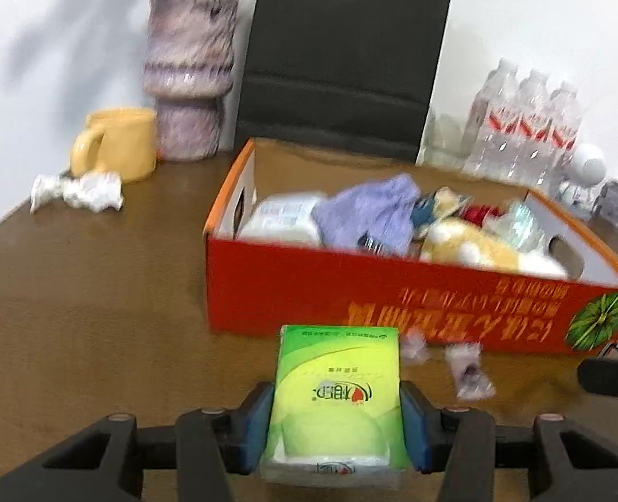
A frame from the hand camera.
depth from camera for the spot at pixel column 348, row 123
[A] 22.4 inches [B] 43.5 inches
[A] 22.4 inches
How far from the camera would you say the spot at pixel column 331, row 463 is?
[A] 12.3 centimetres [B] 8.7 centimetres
[A] 12.3 centimetres
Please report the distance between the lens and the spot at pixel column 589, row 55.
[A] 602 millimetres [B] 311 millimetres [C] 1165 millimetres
[A] 602 millimetres
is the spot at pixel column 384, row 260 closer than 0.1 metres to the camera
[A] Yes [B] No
[B] No
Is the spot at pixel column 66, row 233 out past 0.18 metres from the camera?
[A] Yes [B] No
[A] Yes
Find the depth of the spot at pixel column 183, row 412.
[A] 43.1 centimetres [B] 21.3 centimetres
[B] 21.3 centimetres
